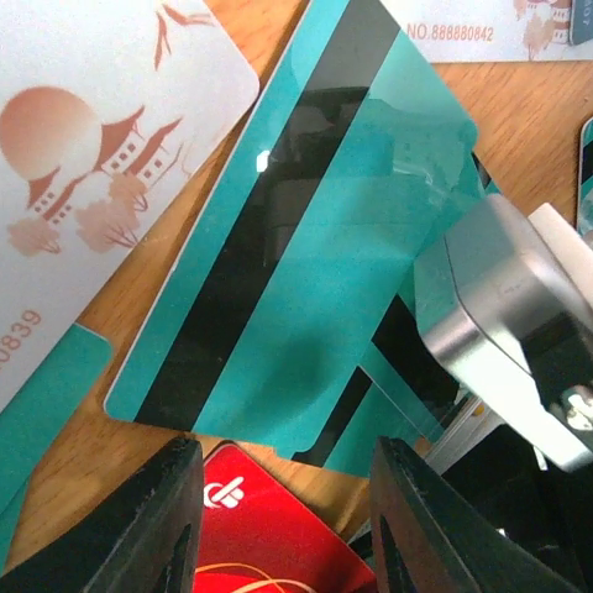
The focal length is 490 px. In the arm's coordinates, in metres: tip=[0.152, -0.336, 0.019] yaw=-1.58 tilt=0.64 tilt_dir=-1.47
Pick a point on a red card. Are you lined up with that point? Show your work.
Red card: at (263, 538)
Going straight down, the gripper lands at: (256, 434)
Gap right in the image ~ 0.002 m
Gap up in the image ~ -0.033 m
Image right, in the arm's axes = (cos(yaw), sin(yaw)) = (cos(-1.58), sin(-1.58)) = (-0.009, -1.000)
Image up, in the arm's axes = (-sin(yaw), cos(yaw)) = (1.000, -0.009)
Move = gap right * image right + gap up * image up = 0.002 * (-0.009, -1.000) + (-0.033) * (1.000, -0.009) = (-0.033, -0.002) m
Goal = tip + move = (0.152, -0.336) + (-0.033, -0.002) = (0.119, -0.338) m
Length of the move = sqrt((-0.033)**2 + (-0.002)**2) = 0.033 m
Lined up (within 0.02 m)? 0.033 >= 0.02, so no
